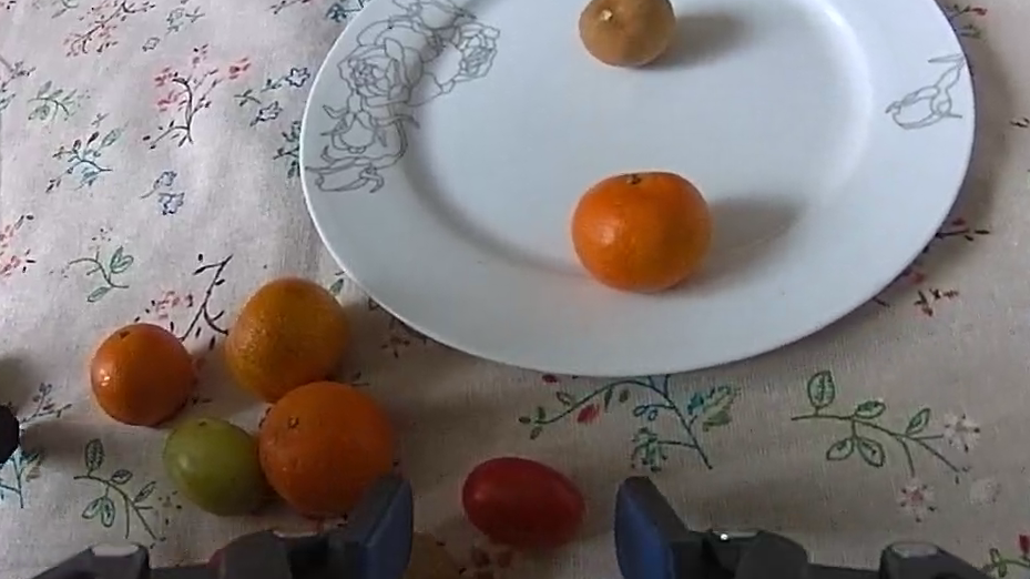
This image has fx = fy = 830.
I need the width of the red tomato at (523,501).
0.03 meters.
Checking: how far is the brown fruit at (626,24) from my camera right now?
0.23 meters.
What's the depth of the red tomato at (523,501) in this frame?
0.18 meters.
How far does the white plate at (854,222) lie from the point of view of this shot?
0.20 meters.
